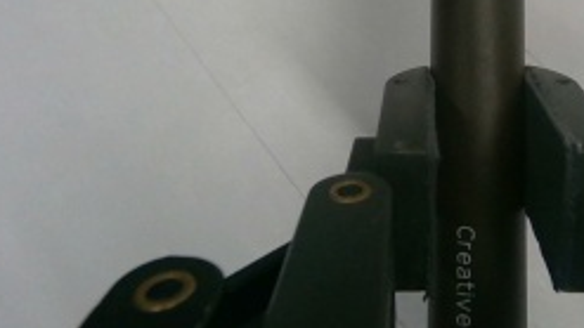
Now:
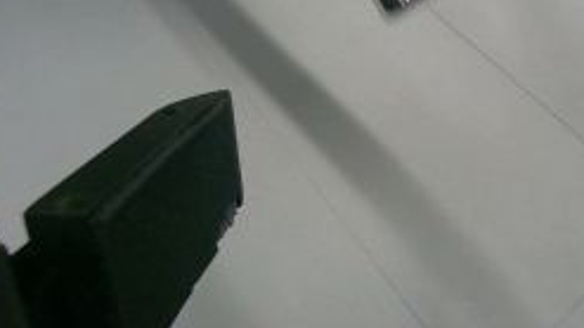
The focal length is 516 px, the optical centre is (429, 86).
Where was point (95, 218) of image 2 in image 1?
on the gripper
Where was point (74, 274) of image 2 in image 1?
on the gripper
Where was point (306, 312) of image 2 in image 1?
[204, 214]
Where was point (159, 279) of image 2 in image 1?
on the gripper
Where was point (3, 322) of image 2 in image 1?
on the gripper
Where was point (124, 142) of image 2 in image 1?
on the gripper
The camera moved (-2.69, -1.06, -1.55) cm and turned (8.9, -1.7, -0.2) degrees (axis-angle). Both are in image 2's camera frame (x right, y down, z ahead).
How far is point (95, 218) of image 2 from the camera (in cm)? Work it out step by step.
In image 1: it moves with the camera, so can't triangulate
Estimated depth ≈ 5.8 cm
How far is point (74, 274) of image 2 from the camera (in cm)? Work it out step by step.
In image 1: it moves with the camera, so can't triangulate
Estimated depth ≈ 5.9 cm
